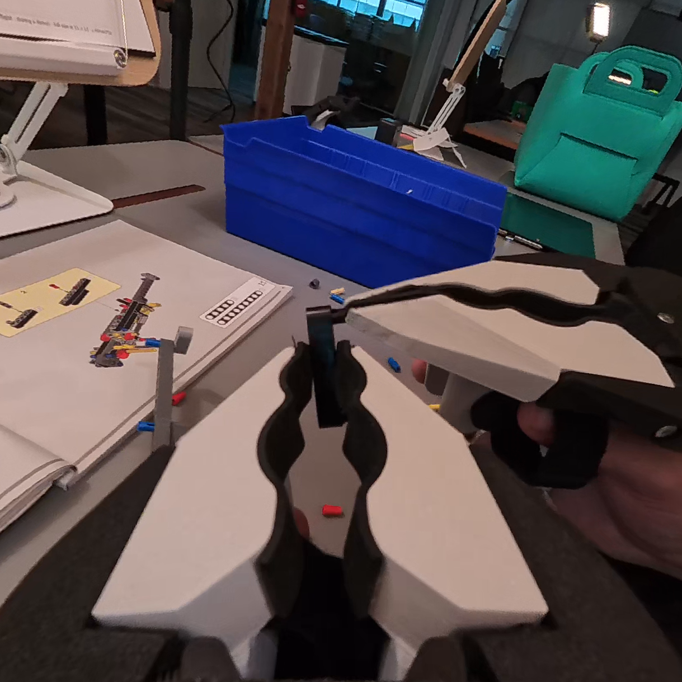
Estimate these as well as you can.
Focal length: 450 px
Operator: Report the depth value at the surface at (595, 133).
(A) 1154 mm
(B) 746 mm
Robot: A
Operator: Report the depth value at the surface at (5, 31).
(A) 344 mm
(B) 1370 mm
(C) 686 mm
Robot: A
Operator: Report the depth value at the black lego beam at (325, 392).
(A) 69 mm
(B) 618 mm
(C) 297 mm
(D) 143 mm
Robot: D
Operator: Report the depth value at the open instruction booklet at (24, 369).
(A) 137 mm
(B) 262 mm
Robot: B
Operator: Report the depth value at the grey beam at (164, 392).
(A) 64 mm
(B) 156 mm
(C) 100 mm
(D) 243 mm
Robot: D
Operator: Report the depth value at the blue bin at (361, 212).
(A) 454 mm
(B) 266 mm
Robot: A
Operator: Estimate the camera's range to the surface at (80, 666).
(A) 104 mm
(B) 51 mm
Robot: B
